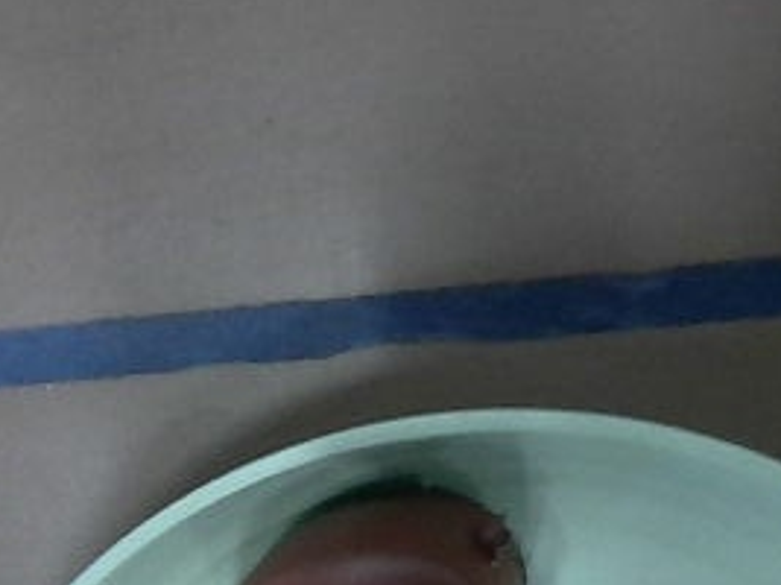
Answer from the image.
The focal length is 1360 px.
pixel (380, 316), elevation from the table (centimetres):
0
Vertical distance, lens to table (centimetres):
22
